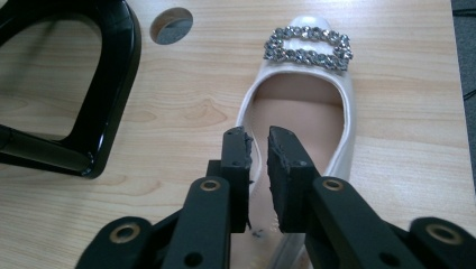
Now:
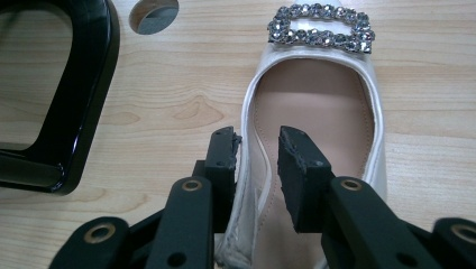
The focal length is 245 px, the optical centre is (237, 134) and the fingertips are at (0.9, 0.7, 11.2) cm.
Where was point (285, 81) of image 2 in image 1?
[278, 90]
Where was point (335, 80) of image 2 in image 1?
[318, 91]
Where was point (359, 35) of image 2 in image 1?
[339, 54]
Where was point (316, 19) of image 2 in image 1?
[305, 39]
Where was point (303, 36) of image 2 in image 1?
[291, 55]
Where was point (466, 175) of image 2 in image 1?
[427, 174]
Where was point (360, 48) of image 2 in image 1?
[338, 66]
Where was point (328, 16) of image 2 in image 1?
[315, 37]
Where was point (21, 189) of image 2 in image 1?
[58, 173]
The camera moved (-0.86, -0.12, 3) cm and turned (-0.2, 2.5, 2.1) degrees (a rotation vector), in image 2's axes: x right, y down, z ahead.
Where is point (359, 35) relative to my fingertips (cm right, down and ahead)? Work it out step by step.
In image 1: (339, 54)
Lens distortion: small
Without the rotation = (339, 54) rotated by (0.2, -2.5, -2.1) degrees = (324, 51)
Parallax in x = 324 − 359 = -35 px
Pixels from centre = 324 − 237 = 87 px
Depth = (focal length × move right − pixels from centre × move ahead) / parallax = (245 × (-0.86) − 87 × 3) / (-35) = (-210.7 − 261) / (-35) = -471.7 / (-35) = 13.5 cm
Right of the camera = (x − centre x) × depth / focal length = (359 − 237) × 13.5 / 245 = 6.7 cm
Down from the camera = (y − centre y) × depth / focal length = (35 − 134) × 13.5 / 245 = -5.5 cm
Offset = (right, down, depth) − fingertips = (6.7, -5.5, 13.5) − (0.9, 0.7, 11.2) = (5.8, -6.2, 2.3) cm
Between the fingers? no
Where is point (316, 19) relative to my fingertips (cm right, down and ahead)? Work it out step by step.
In image 1: (305, 39)
Lens distortion: small
Without the rotation = (305, 39) rotated by (0.2, -2.5, -2.1) degrees = (290, 37)
Parallax in x = 290 − 316 = -26 px
Pixels from centre = 290 − 237 = 53 px
Depth = (focal length × move right − pixels from centre × move ahead) / parallax = (245 × (-0.86) − 53 × 3) / (-26) = (-210.7 − 159) / (-26) = -369.7 / (-26) = 14.2 cm
Right of the camera = (x − centre x) × depth / focal length = (316 − 237) × 14.2 / 245 = 4.6 cm
Down from the camera = (y − centre y) × depth / focal length = (19 − 134) × 14.2 / 245 = -6.7 cm
Offset = (right, down, depth) − fingertips = (4.6, -6.7, 14.2) − (0.9, 0.7, 11.2) = (3.7, -7.4, 3.0) cm
Between the fingers? no
